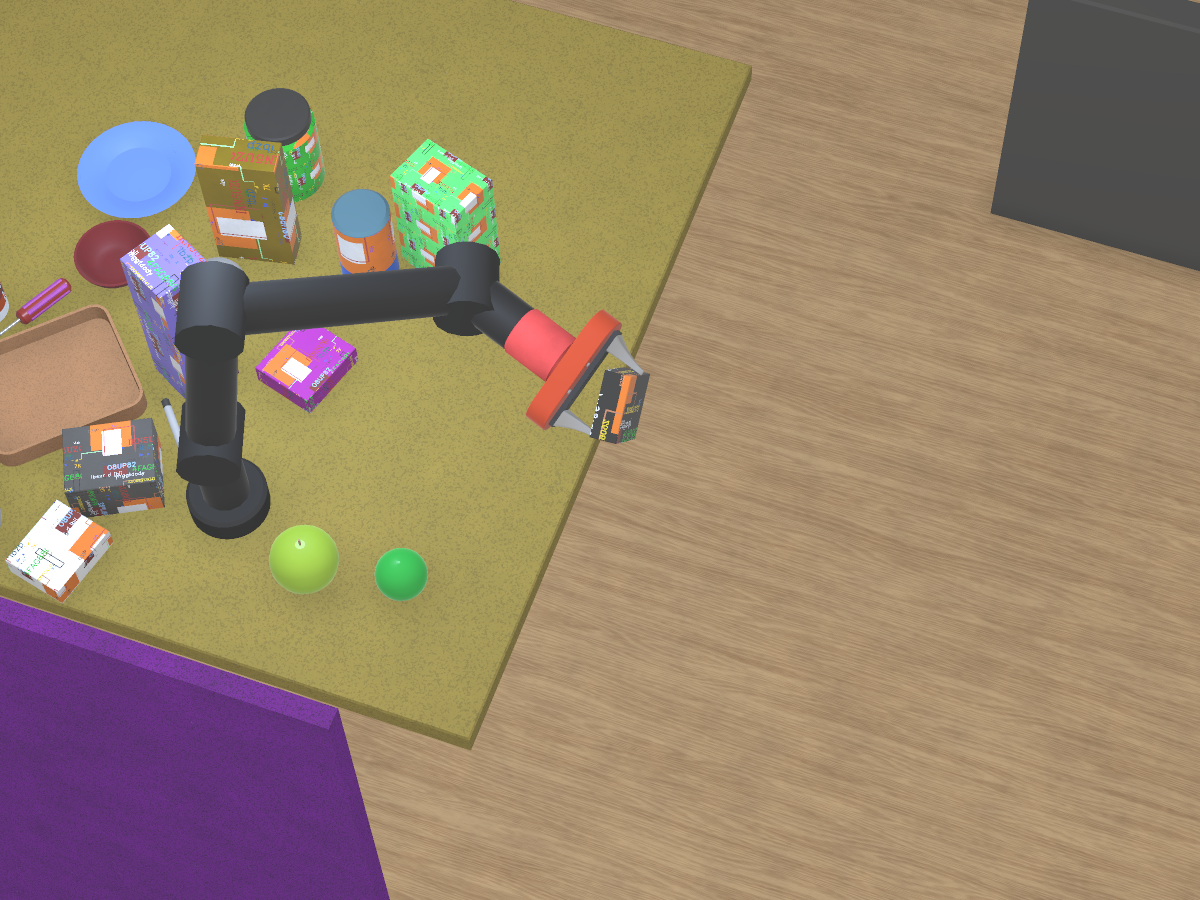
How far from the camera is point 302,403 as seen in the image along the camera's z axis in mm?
2933

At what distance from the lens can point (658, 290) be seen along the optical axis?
301.8 cm

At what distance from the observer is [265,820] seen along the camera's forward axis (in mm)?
2418

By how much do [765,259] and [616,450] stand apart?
1.310ft

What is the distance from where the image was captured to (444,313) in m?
2.702

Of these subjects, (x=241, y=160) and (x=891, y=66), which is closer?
(x=241, y=160)

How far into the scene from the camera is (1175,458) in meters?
3.792

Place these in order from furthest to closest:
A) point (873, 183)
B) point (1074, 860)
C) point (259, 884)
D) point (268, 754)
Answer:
point (873, 183) → point (1074, 860) → point (259, 884) → point (268, 754)

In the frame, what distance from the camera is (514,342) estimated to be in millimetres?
2697

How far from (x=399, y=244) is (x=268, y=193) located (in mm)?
194

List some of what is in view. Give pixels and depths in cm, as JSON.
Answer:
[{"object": "bowl", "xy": [107, 251], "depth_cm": 305.4}, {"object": "can", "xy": [364, 232], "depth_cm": 291.5}]

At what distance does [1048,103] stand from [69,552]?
5.334 feet

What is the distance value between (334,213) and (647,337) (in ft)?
3.472

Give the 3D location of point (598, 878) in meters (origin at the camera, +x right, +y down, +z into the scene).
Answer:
(-0.002, 0.569, 3.497)

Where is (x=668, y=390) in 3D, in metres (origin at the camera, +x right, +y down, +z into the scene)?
(0.101, -0.087, 3.870)

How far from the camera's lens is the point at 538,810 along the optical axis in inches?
139.66

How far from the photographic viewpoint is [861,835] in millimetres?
3518
